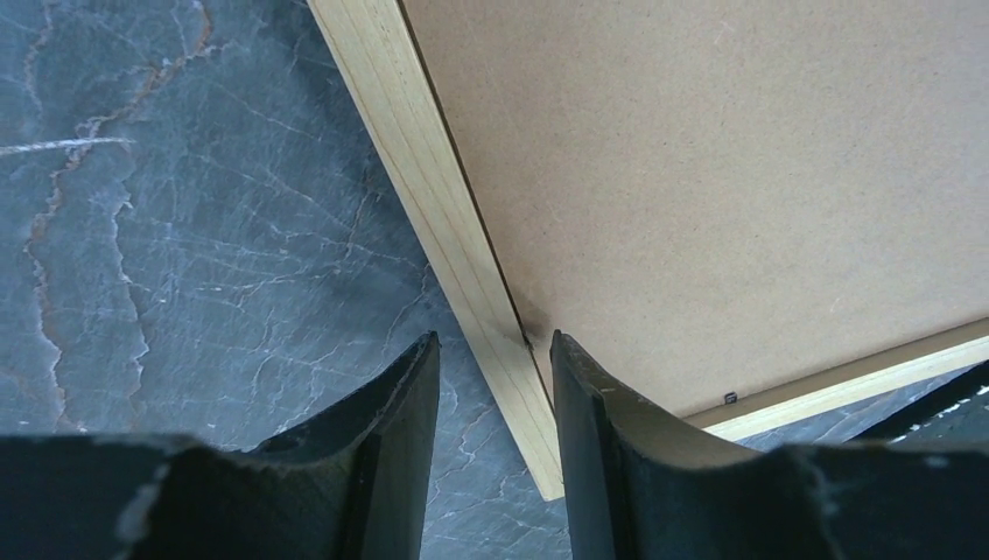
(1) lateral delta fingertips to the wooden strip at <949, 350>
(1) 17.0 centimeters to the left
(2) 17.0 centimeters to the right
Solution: 2
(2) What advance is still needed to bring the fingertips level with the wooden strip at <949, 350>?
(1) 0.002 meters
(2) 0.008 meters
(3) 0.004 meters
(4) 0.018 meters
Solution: 4
